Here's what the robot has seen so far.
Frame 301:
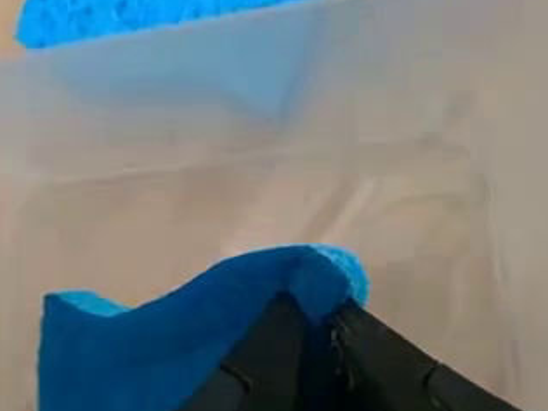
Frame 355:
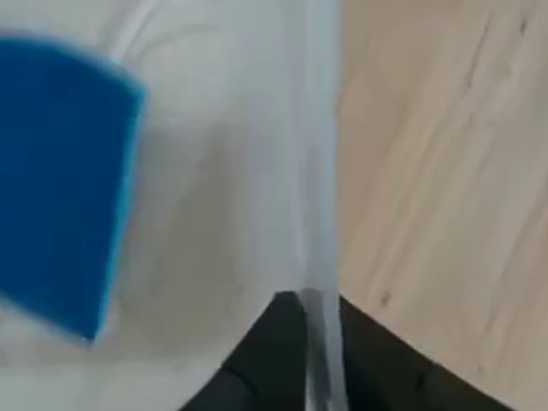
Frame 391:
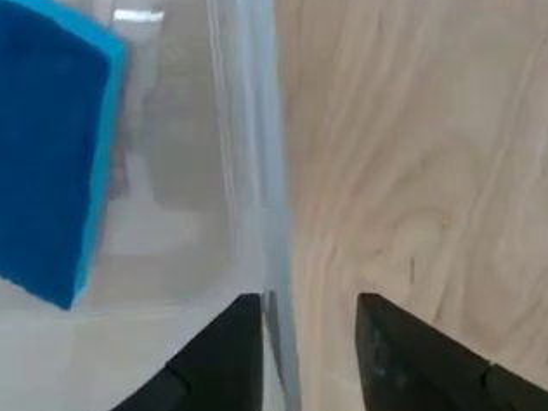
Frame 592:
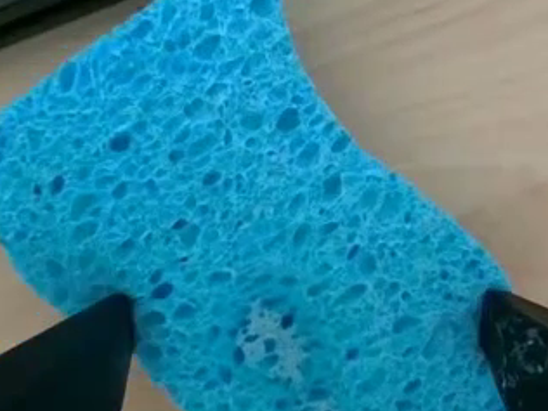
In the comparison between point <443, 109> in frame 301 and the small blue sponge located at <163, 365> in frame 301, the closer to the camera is the small blue sponge located at <163, 365> in frame 301.
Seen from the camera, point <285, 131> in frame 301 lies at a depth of 20 cm.
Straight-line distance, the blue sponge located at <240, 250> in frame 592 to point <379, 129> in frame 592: 4 cm.
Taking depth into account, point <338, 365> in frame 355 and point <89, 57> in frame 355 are 10 cm apart.
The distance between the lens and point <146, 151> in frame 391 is 15 cm.
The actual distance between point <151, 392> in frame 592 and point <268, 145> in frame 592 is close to 6 cm.
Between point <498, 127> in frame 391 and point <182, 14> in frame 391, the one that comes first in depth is point <182, 14> in frame 391.
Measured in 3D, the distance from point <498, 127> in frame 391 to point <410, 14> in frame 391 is 4 cm.
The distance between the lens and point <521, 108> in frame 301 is 19 cm.
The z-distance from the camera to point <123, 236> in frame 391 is 15 cm.
